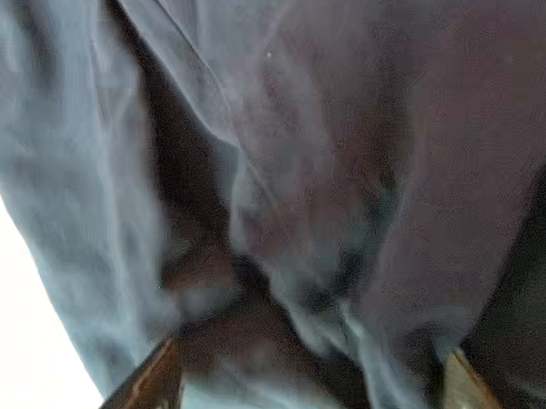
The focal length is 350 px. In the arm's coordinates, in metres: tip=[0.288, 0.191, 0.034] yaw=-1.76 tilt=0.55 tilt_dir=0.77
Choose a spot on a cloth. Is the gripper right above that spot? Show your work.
Cloth: at (235, 157)
Where the gripper would land: (323, 340)
Error right in the image ≈ -0.034 m
Error up in the image ≈ 0.049 m
Image right, in the arm's axes = (cos(yaw), sin(yaw)) = (cos(-1.76), sin(-1.76)) = (-0.188, -0.982)
Image up, in the arm's axes = (-sin(yaw), cos(yaw)) = (0.982, -0.188)
Move = error right × image right + error up × image up = -0.034 × (-0.188, -0.982) + 0.049 × (0.982, -0.188) = (0.055, 0.024) m
Target = tip + move = (0.288, 0.191) + (0.055, 0.024) = (0.343, 0.215) m
Length of the move = √(0.055² + 0.024²) = 0.060 m
Lined up (within 0.02 m)? 0.060 ≥ 0.02, so no
